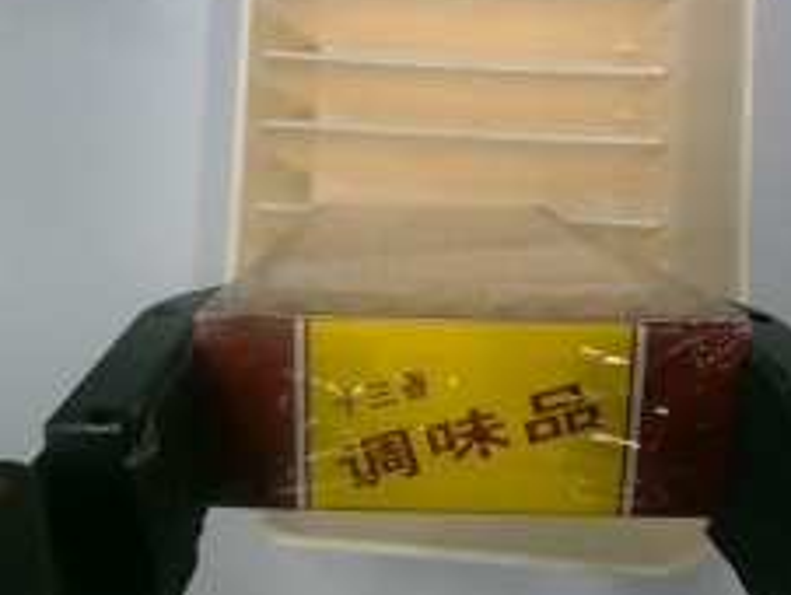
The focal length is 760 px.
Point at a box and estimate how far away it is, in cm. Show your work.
Location: (460, 365)
Edges: (200, 355), (736, 364)
Apparent span = sqrt((736 - 200)**2 + (364 - 355)**2) = 536 px
Actual span ~ 5.2 cm
Distance from the camera = focal length * actual span / apparent span = 760 * 5.2 / 536 = 7.4 cm
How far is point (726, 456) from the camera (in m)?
0.077
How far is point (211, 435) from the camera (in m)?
0.078
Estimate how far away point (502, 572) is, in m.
0.283
